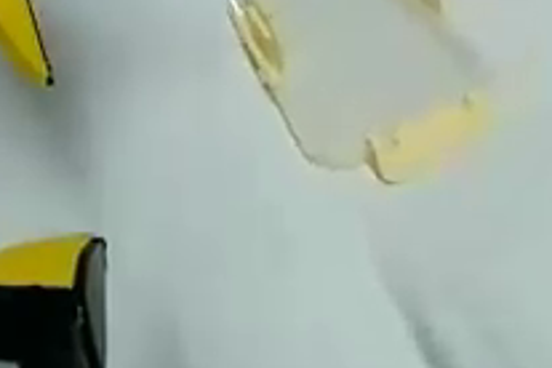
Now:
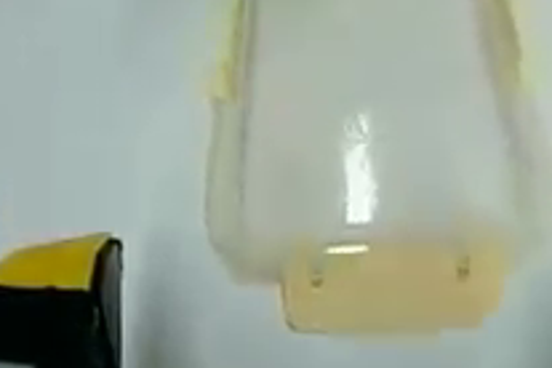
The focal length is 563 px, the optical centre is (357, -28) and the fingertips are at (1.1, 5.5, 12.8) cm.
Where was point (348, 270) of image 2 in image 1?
[406, 129]
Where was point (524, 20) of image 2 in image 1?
out of view
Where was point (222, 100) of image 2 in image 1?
[272, 84]
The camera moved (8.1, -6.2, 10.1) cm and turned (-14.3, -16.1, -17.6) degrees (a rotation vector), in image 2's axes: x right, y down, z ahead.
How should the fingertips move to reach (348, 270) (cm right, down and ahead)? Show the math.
Match in image 1: (406, 129)
Lens distortion: too large to triangulate
Estimated depth ≈ 14.7 cm
Right of the camera ≈ -0.3 cm
Down from the camera ≈ 8.6 cm
From the fingertips = (right, down, depth) - fingertips = (-0.3, 8.6, 14.7) - (1.1, 5.5, 12.8) = (-1.4, 3.1, 1.9) cm
Between the fingers? no
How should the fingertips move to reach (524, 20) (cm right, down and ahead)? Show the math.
Match in image 1: out of view, so can't triangulate
Estimated depth ≈ 22.7 cm
Right of the camera ≈ 6.9 cm
Down from the camera ≈ 2.0 cm
From the fingertips = (right, down, depth) - fingertips = (6.9, 2.0, 22.7) - (1.1, 5.5, 12.8) = (5.8, -3.5, 9.9) cm
Between the fingers? no
